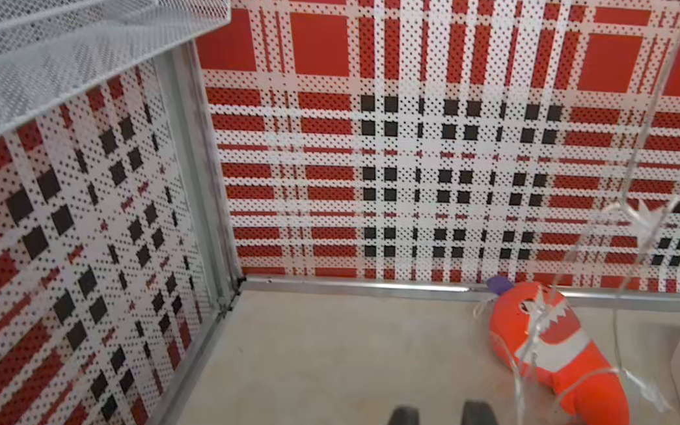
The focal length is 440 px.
(1) Find the depth of point column 479, row 243.
(A) 32.2 cm (B) 67.8 cm (C) 142.6 cm
Solution: (B) 67.8 cm
(2) Along the optical axis, what's the offset from point column 64, row 234 to point column 604, row 172?
(A) 2.5 cm (B) 1.2 cm (C) 11.4 cm (D) 5.4 cm
Solution: (C) 11.4 cm
(3) Find the depth of point column 66, row 346.
(A) 11.7 cm (B) 23.5 cm (C) 47.3 cm (D) 95.3 cm
Solution: (C) 47.3 cm
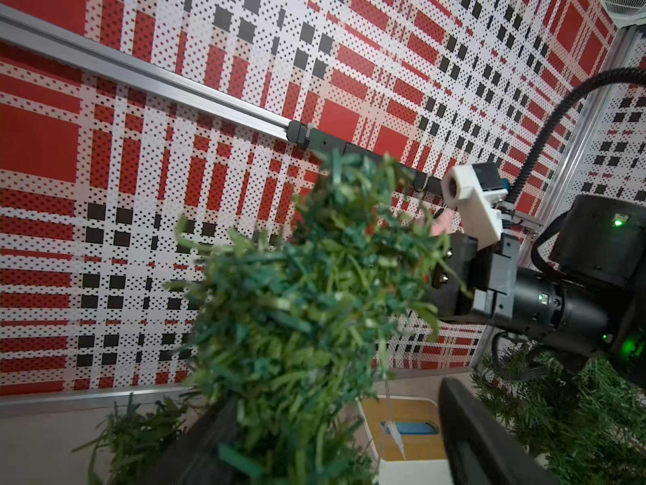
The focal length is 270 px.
(4) Find the depth of point column 154, row 336.
(A) 49.7 cm (B) 207.5 cm (C) 101.6 cm (D) 24.4 cm
Solution: (A) 49.7 cm
(5) Find the depth of point column 603, row 372.
(A) 51.4 cm (B) 102.4 cm (C) 72.6 cm (D) 36.4 cm
Solution: (D) 36.4 cm
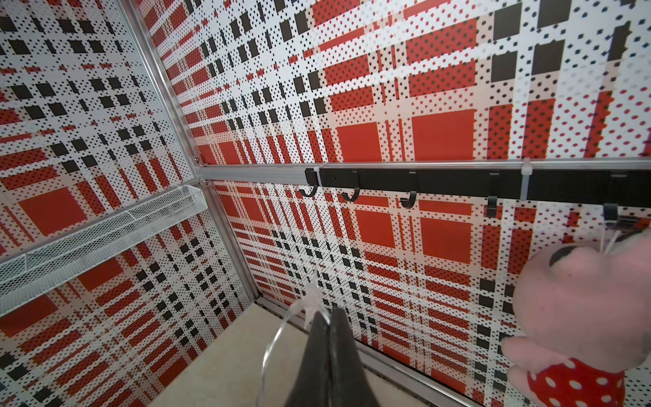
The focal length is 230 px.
(6) Find the depth of point column 172, row 25.
(A) 47.9 cm (B) 33.9 cm (C) 24.0 cm
Solution: (A) 47.9 cm
(7) Find the depth of point column 279, row 61.
(A) 55.4 cm (B) 84.6 cm (C) 129.1 cm (D) 36.3 cm
Solution: (D) 36.3 cm
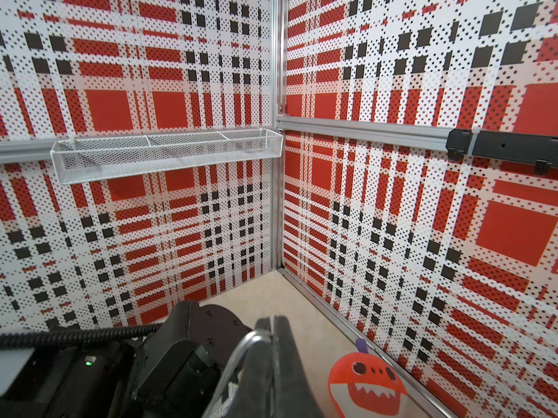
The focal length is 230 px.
(8) Find the depth of point column 379, row 94.
(A) 89.8 cm (B) 21.6 cm (C) 44.0 cm (D) 10.6 cm
Solution: (C) 44.0 cm
(9) Find the depth of point column 407, row 344.
(A) 53.4 cm (B) 105.8 cm
Solution: (A) 53.4 cm
